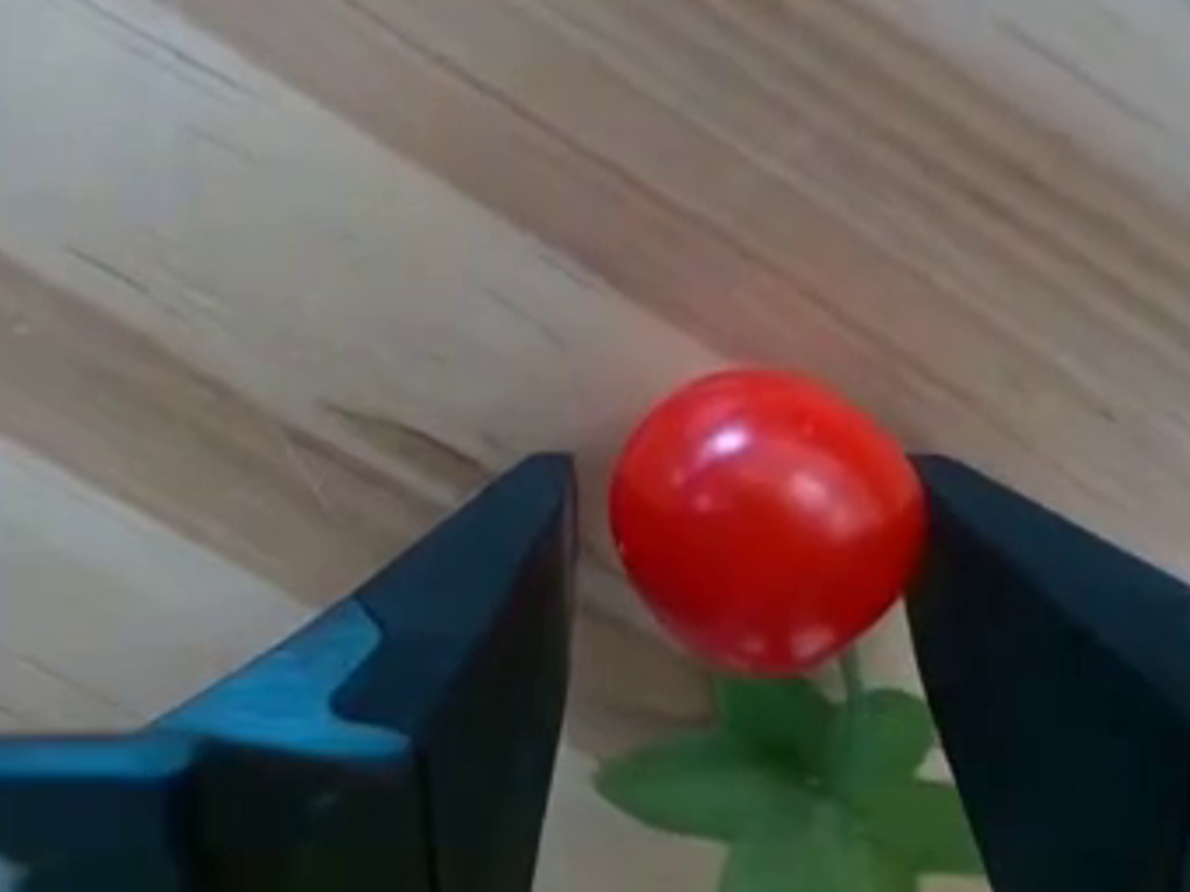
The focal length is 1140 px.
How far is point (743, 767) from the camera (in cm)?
11.9
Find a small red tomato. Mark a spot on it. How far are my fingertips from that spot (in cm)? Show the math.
Where the fingertips would meet: at (754, 502), depth ~ 10.9 cm
Small red tomato: at (768, 498), depth ~ 9.0 cm
Ahead = object depth - fingertip depth = 9.0 - 10.9 = -1.9 cm
Right of the fingertips ~ -0.1 cm
Down from the fingertips ~ -0.3 cm
Total distance = sqrt(ahead**2 + right**2 + down**2) = sqrt((-1.9)**2 + (-0.1)**2 + (-0.3)**2) = 1.9 cm
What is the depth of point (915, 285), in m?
0.101
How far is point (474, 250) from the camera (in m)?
0.099
